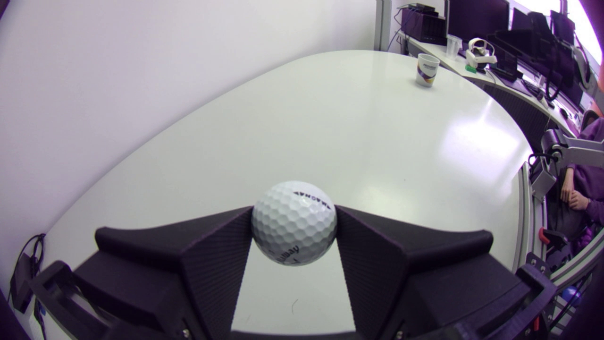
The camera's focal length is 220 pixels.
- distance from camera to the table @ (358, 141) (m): 0.44
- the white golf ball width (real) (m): 0.05
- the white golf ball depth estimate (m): 0.11
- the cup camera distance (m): 0.57
